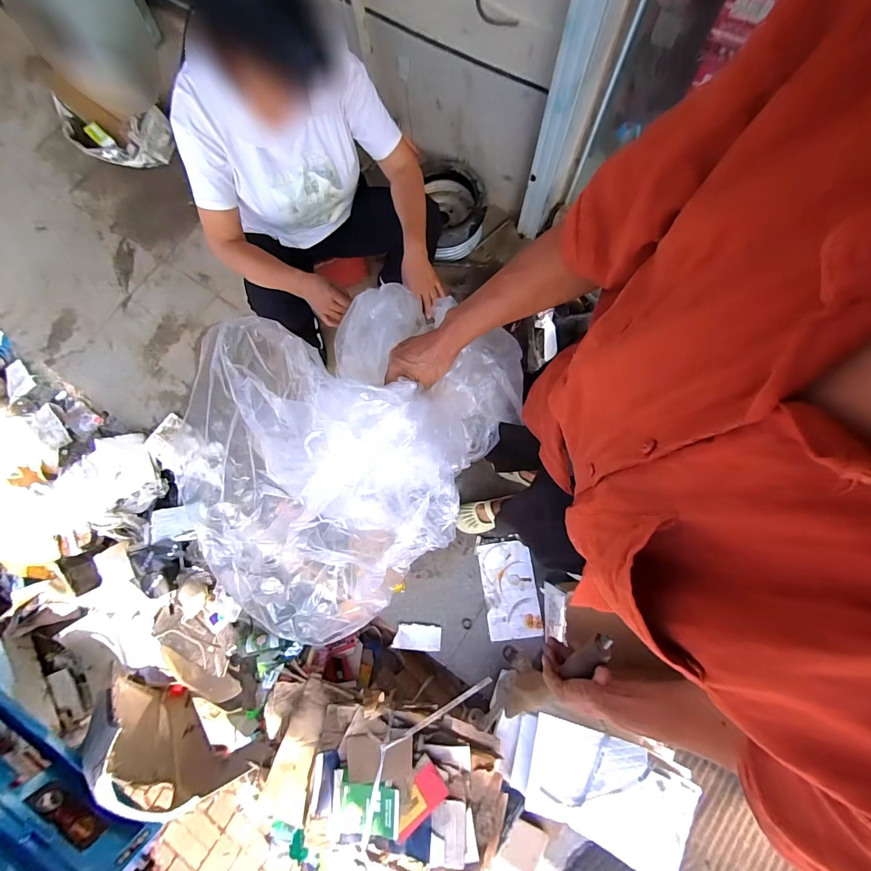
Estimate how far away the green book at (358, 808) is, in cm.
90.5
